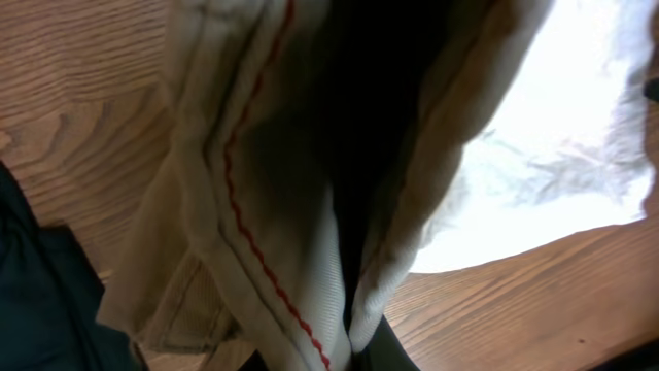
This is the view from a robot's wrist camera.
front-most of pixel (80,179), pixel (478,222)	pixel (80,179)
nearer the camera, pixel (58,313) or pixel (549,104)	pixel (58,313)
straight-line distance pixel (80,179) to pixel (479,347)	43.7 cm
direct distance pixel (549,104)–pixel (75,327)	45.0 cm
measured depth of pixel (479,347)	39.2 cm
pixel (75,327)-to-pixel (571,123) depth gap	5.6 cm
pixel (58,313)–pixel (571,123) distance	47.7 cm
